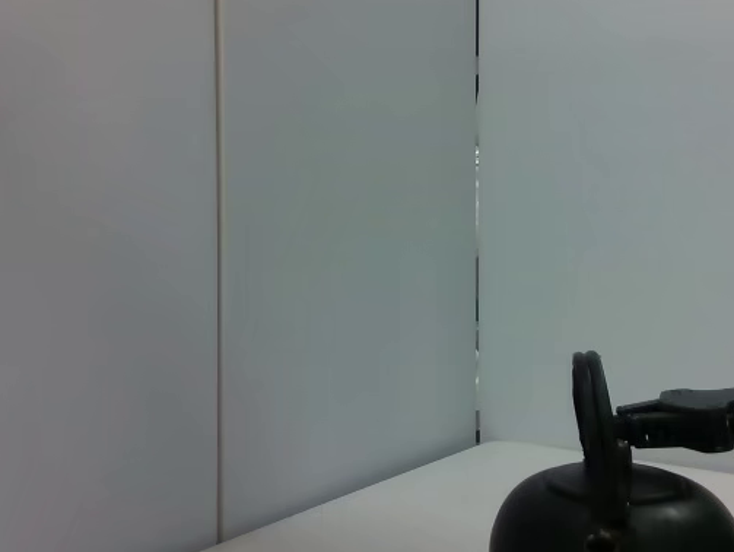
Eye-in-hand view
Work out how far point [216, 199] is from the camera's viewpoint. In inches, please.
Approximately 25.4 inches.
What's the distance to point [655, 34] from the camera position? In inches, please.
Approximately 33.8 inches.
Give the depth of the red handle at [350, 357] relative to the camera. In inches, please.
No red handle visible.
How far back from the lens is the pale panelled wall at [339, 190]? In inches, please.
Approximately 30.0 inches.
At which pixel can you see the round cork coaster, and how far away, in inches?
Not in the image.
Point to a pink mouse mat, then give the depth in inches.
Pink mouse mat not found.
Give the pixel coordinates of a handle.
[591, 411]
